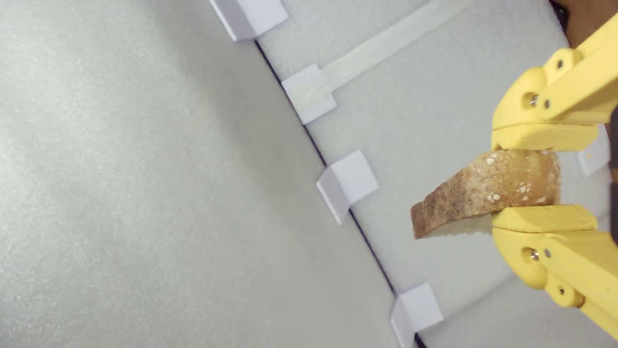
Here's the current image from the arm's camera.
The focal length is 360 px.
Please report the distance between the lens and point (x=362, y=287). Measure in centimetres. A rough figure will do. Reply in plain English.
Roughly 53 centimeters.
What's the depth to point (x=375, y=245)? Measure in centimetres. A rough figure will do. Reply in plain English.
It's roughly 59 centimeters from the lens.
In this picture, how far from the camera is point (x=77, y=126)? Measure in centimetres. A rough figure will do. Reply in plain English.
32 centimeters from the camera.
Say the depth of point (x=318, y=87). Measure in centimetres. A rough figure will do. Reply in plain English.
I'd estimate 54 centimeters.
